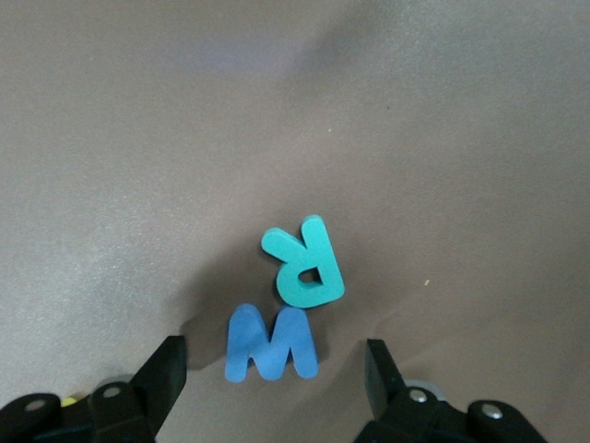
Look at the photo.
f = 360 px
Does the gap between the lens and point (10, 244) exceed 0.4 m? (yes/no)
No.
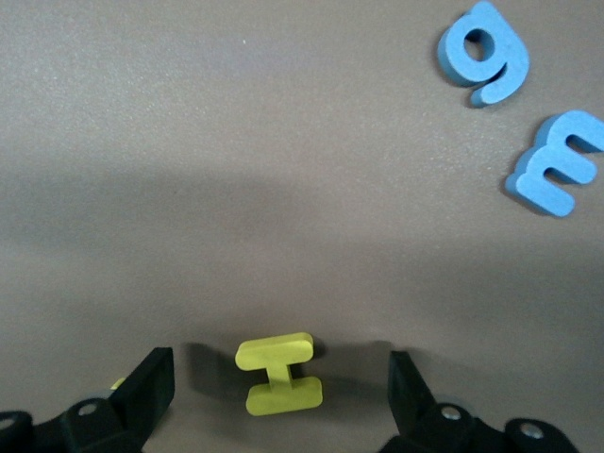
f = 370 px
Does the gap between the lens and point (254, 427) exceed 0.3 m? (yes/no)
No.
